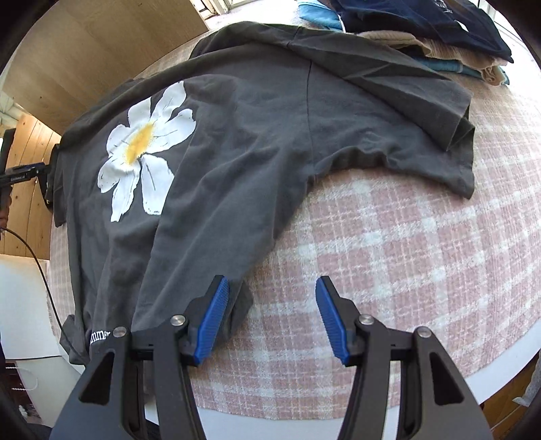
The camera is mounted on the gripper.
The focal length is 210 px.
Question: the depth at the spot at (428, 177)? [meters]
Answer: The camera is 0.13 meters from the spot at (428, 177).

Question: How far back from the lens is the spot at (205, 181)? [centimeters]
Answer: 16 centimeters from the camera.

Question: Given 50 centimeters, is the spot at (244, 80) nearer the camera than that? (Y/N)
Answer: Y

